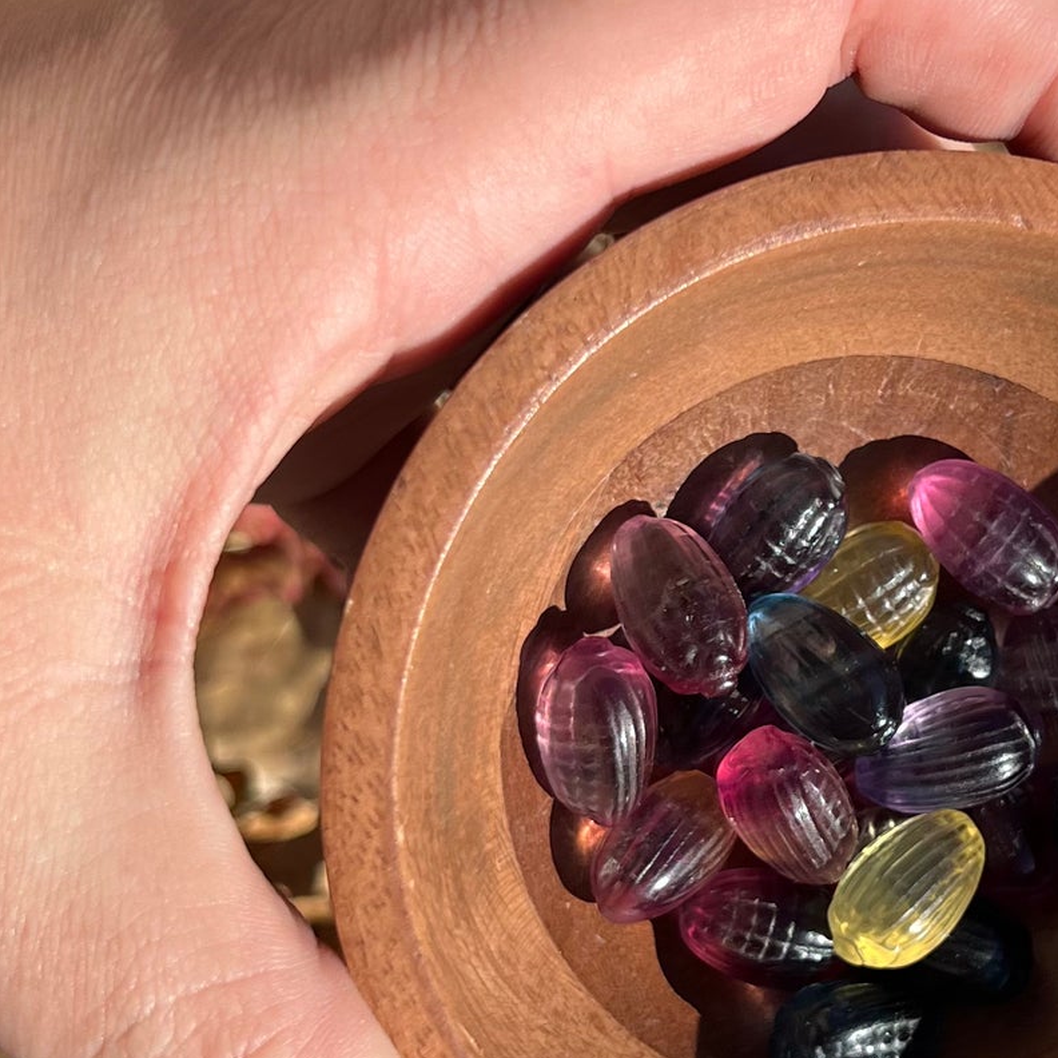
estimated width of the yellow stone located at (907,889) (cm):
1.1
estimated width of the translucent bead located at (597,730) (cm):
1.0
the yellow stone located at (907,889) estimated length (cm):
1.7
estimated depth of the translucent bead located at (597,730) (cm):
24.1
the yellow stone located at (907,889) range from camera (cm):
24.4
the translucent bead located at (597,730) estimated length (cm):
1.5
